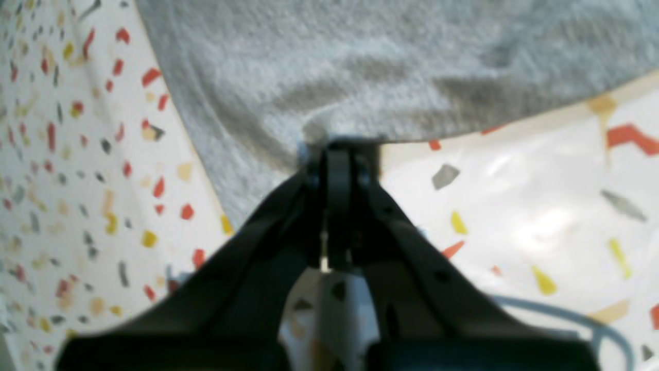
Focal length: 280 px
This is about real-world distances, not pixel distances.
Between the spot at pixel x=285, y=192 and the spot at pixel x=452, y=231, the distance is 7.0 cm.
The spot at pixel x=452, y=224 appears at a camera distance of 11.6 cm.
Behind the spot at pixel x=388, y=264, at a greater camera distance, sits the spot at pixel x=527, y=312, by 2.7 cm.
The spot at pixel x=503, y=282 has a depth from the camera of 10.9 cm.
